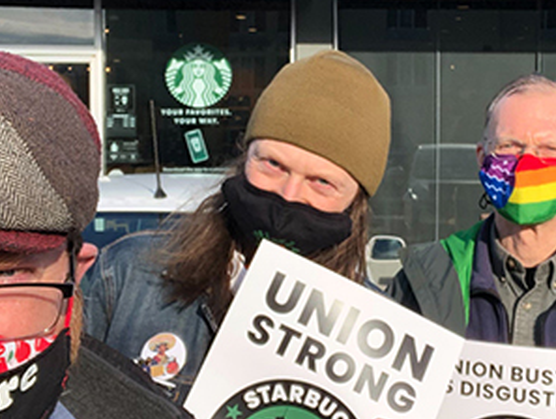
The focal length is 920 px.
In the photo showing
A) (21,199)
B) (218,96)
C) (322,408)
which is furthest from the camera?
(218,96)

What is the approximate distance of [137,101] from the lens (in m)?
10.4

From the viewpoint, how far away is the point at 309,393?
199 centimetres

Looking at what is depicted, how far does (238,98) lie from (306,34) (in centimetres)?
104

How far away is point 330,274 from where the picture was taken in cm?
204

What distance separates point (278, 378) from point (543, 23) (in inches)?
358

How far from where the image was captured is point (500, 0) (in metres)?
10.1

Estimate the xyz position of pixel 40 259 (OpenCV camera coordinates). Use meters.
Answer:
(-0.33, 0.07, 1.33)

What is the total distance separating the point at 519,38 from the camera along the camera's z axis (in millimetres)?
10246

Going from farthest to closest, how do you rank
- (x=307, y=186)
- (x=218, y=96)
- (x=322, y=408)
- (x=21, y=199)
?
(x=218, y=96)
(x=307, y=186)
(x=322, y=408)
(x=21, y=199)

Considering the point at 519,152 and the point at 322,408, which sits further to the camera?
the point at 519,152

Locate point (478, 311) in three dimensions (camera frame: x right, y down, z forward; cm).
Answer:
(58, 30, 265)

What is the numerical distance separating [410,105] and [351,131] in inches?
319

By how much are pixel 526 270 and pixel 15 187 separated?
184 cm

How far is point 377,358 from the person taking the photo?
197cm

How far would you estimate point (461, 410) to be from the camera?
2.22 m

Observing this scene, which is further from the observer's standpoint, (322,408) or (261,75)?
(261,75)

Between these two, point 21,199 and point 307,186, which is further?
point 307,186

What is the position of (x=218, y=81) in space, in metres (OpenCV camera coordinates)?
(-0.66, -1.43, 10.27)

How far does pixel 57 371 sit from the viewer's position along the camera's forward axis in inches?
53.5

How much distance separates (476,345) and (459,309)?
413mm

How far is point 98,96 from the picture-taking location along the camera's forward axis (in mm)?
10414

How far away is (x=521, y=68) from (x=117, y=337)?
8697 millimetres
